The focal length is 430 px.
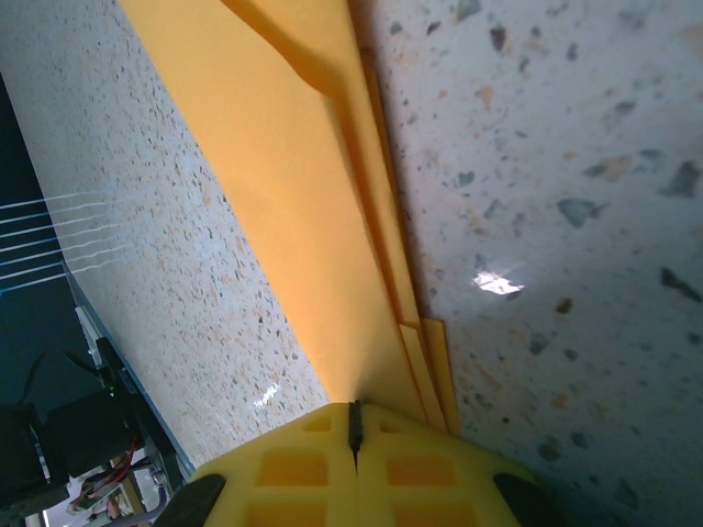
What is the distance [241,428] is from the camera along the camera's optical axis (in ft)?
0.57

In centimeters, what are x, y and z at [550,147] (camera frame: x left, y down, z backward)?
(-2.2, -1.3, -4.7)

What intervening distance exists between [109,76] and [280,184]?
4.92 inches

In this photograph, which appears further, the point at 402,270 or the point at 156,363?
the point at 156,363

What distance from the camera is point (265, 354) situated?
128mm

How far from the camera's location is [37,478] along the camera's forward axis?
325 millimetres

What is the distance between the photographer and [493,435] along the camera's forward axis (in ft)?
0.22

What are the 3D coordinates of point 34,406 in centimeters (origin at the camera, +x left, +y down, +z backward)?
(27.6, 12.0, -36.8)

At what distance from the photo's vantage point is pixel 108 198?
233 millimetres

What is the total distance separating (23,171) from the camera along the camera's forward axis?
1.707ft

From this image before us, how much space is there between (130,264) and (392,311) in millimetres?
216

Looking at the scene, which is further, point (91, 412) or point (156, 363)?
point (91, 412)

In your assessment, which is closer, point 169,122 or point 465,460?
point 465,460

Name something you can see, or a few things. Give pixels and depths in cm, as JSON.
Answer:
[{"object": "speckled table", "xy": [549, 220], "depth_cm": 5.0}, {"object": "orange paper", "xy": [297, 220], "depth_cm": 8.6}]

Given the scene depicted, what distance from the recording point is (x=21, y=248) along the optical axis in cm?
56.0

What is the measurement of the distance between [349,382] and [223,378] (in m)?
0.10

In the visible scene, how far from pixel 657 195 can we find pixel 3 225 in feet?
2.25

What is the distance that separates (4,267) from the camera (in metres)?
0.56
